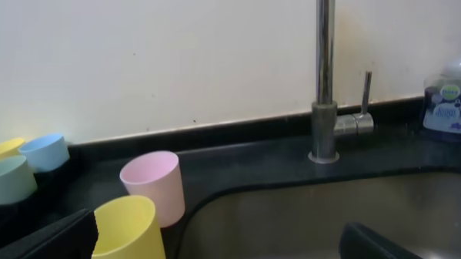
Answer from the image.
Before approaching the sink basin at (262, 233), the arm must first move 7 cm right and 24 cm down.
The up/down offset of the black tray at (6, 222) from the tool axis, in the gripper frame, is 18 cm down.
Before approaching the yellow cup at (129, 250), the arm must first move 8 cm left and 10 cm down.
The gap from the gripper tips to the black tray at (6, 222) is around 39 cm.
